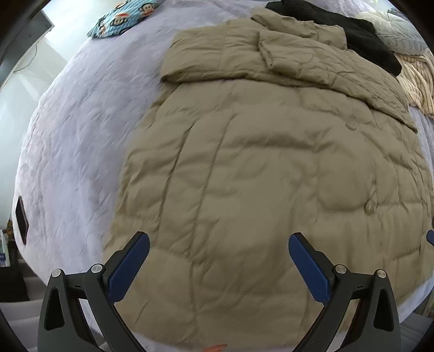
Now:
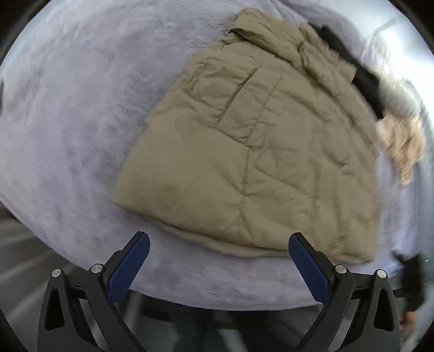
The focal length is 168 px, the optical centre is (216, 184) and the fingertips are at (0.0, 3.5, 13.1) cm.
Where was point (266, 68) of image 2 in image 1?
[207, 114]
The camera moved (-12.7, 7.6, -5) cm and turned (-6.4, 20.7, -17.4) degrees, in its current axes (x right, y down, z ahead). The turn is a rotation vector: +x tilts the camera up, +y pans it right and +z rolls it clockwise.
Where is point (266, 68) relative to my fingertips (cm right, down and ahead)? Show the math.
In image 1: (207, 114)
Lens distortion: too large to triangulate
Estimated depth: about 21.7 cm
Right of the camera: about 8.2 cm
Down from the camera: about -19.0 cm
Offset = (right, down, depth) - fingertips = (8.2, -19.0, 21.7) - (0.0, 3.5, 13.1) = (8.2, -22.5, 8.6) cm
Between the fingers? no
